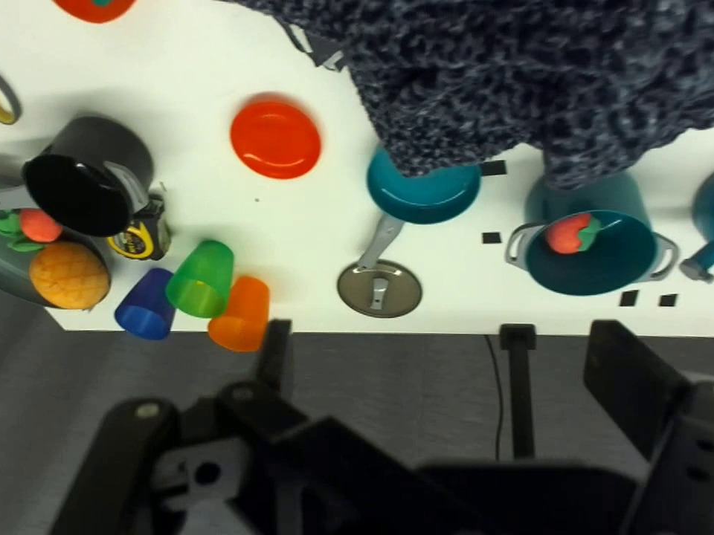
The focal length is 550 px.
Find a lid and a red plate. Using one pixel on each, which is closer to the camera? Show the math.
Lid: at (378, 290), depth ≈ 72.5 cm
Red plate: at (274, 137), depth ≈ 56.5 cm
Comparison: 56.5 < 72.5
Closer: red plate
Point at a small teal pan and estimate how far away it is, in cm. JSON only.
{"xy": [429, 196], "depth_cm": 58.3}
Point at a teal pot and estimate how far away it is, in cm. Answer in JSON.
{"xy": [588, 260], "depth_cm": 55.5}
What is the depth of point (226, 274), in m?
0.69
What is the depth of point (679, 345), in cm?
110.1
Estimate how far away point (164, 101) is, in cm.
56.7
